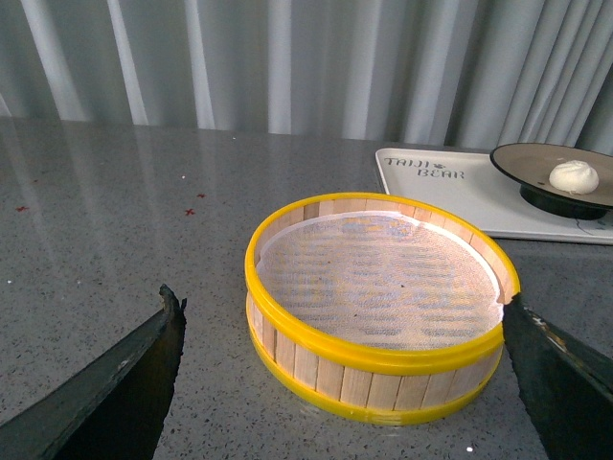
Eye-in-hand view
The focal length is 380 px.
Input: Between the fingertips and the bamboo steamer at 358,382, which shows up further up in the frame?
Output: The fingertips are further up in the frame.
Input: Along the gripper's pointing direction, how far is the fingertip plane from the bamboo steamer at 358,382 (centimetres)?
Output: About 8.1 cm along the axis.
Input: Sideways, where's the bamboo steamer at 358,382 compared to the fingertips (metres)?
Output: Should be 0.024 m right.
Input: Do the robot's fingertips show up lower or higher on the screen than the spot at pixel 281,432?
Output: In the photo, the robot's fingertips appear higher than the spot at pixel 281,432.
